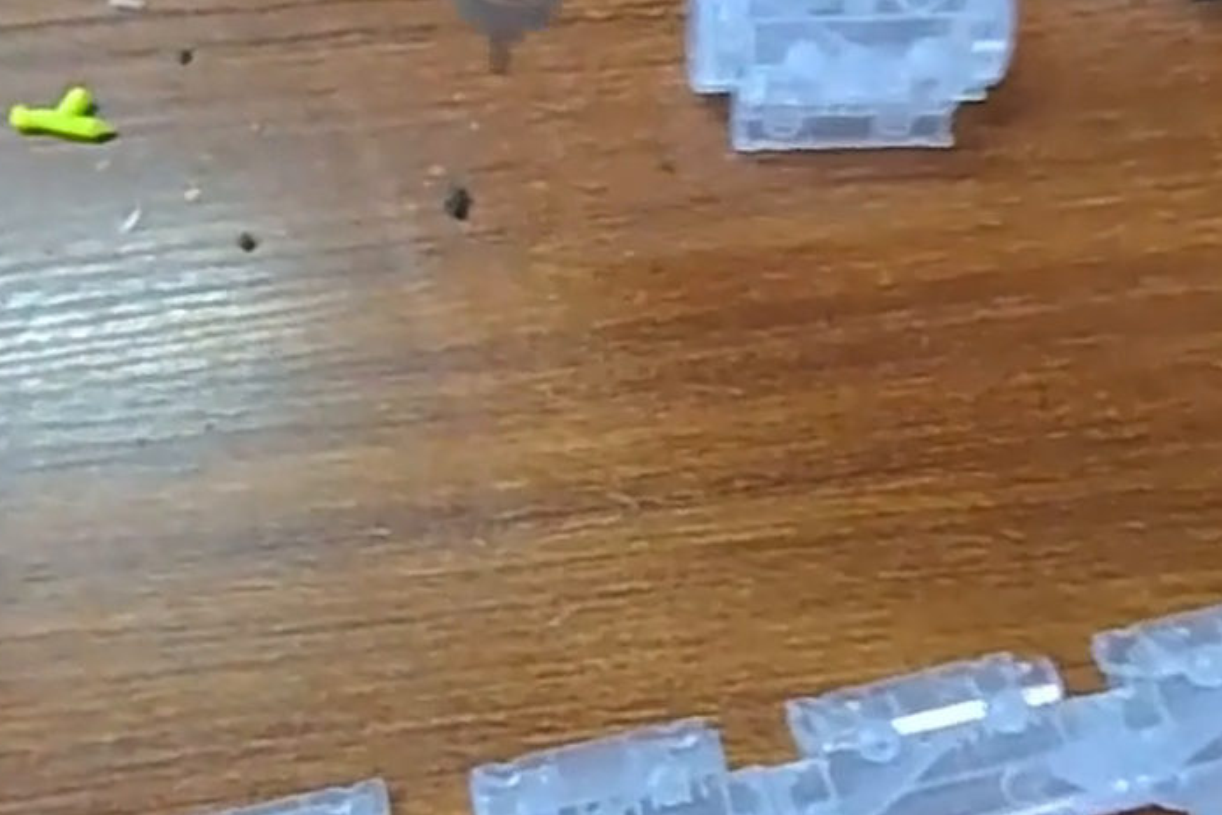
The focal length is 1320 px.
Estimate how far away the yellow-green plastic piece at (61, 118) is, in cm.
30.5
